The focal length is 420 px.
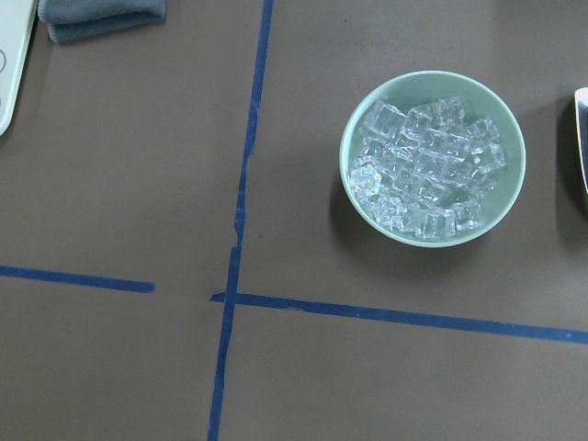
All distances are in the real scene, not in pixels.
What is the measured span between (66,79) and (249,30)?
0.190m

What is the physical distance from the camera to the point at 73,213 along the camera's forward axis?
1.336 ft

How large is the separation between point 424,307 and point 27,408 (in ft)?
1.222

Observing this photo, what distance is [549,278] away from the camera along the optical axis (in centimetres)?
35.4

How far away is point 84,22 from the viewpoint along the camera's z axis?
42.0 centimetres

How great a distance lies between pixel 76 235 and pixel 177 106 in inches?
6.17

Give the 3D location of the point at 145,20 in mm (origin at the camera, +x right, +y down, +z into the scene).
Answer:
(-148, -196, 420)

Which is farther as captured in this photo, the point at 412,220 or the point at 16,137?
the point at 16,137

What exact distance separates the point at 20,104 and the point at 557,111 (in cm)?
51.0

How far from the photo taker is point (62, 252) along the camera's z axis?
40.4 cm

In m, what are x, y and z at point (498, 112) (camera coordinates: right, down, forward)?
(0.156, -0.082, 0.325)

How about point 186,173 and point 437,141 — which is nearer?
point 437,141

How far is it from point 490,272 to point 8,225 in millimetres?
450

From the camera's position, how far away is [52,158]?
41.7 centimetres

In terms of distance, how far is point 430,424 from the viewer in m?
0.351

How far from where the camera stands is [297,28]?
0.405 metres

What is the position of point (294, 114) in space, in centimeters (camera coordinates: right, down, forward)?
(-0.1, -9.7, 39.5)

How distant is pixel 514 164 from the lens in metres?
0.321

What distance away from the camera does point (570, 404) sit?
34.1 centimetres

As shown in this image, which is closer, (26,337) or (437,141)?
(437,141)

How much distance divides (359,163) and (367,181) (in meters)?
0.017

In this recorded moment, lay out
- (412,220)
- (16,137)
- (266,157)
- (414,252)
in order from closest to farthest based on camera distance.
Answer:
(412,220)
(414,252)
(266,157)
(16,137)

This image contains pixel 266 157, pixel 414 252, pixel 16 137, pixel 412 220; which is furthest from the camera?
pixel 16 137
